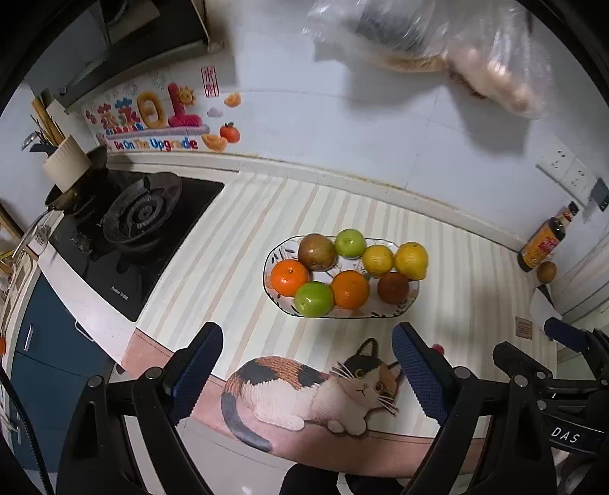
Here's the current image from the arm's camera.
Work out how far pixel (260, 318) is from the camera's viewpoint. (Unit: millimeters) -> 381 millimeters
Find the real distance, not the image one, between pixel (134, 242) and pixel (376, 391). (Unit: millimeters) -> 594 millimeters
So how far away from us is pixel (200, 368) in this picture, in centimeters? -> 8.3 centimeters
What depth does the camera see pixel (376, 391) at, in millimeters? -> 315 millimeters
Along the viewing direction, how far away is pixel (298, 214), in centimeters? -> 50.4 centimeters
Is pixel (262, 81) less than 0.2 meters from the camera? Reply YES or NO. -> NO
